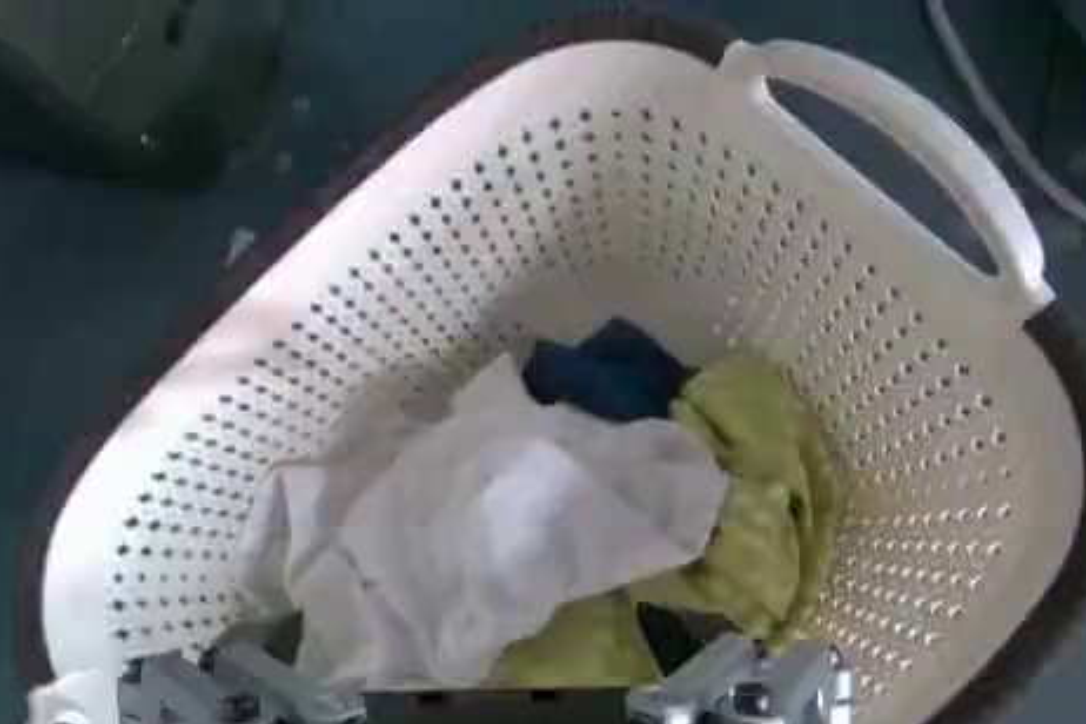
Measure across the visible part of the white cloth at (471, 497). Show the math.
Physical size ≈ 12.2 cm
Endpoints: (434, 425), (539, 628)
Apparent size = √((539 - 434)² + (628 - 425)²) = 229 px
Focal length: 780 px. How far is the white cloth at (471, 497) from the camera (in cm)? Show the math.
Distance = focal length × physical size / apparent size = 780 × 12.2 / 229 = 41.6 cm
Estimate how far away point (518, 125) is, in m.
0.35
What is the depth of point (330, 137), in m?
0.63
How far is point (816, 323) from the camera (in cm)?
37.2
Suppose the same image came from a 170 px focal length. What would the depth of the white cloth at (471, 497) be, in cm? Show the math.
Distance = focal length × physical size / apparent size = 170 × 12.2 / 229 = 9.1 cm
